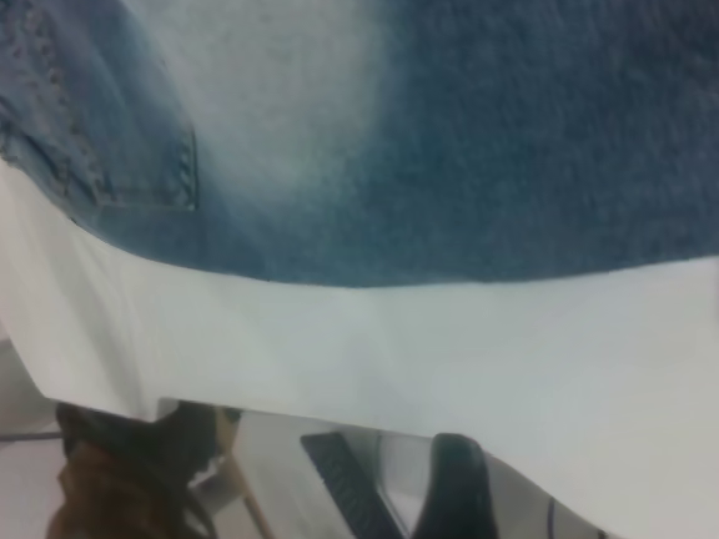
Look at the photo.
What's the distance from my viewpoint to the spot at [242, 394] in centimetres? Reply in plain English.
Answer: It's about 38.5 cm away.
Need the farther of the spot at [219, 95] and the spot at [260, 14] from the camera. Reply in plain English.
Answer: The spot at [219, 95] lies farther out.
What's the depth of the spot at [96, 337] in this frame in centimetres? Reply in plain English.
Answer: 52.5 cm or so.
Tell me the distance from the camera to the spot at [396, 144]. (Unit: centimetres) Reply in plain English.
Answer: Close to 19.9 cm.
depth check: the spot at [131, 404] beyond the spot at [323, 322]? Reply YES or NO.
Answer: YES
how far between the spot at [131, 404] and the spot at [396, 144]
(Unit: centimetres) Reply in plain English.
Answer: About 39.7 cm.
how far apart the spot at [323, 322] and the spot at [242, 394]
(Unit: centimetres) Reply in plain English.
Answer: 10.5 cm
